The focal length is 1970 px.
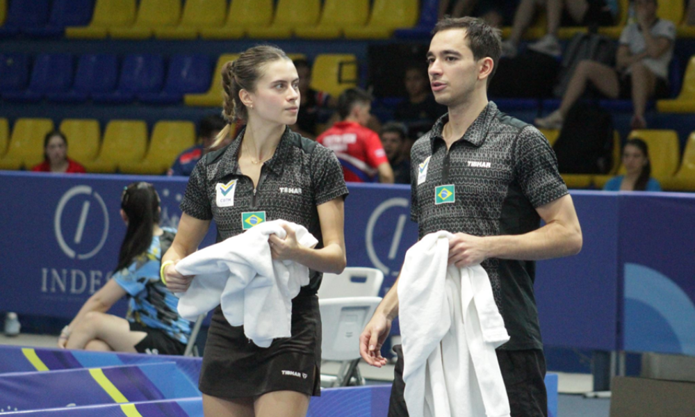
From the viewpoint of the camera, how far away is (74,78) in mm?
22250

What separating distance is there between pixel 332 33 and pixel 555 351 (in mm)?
7259

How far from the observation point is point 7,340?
1516cm

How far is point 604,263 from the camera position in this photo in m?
10.9

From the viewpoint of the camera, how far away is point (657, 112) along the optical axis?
659 inches

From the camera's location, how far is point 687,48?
17.3m

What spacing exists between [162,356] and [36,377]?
94cm

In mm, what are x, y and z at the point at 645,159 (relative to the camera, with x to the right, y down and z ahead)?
(2129, -350, 14047)

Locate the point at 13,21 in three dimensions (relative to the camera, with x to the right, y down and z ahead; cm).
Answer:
(-393, -221, 2314)

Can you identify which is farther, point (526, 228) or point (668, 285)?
point (668, 285)

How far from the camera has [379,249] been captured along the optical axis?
12.2m

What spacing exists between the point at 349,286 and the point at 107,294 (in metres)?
1.30

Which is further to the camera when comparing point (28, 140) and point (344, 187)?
point (28, 140)

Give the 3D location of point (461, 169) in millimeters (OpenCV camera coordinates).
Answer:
(307, -104, 5301)

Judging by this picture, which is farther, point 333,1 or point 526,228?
point 333,1

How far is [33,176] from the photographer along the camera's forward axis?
14195mm

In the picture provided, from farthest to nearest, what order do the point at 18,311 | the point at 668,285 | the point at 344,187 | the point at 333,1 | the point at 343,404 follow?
the point at 333,1 → the point at 18,311 → the point at 668,285 → the point at 343,404 → the point at 344,187

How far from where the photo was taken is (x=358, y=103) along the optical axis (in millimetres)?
14586

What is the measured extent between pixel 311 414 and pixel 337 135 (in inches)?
247

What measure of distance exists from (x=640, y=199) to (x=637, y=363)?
4.68ft

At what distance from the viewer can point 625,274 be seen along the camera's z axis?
1073 centimetres

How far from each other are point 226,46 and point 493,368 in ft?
53.8

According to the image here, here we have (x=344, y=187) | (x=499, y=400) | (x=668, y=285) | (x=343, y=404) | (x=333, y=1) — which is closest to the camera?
(x=499, y=400)
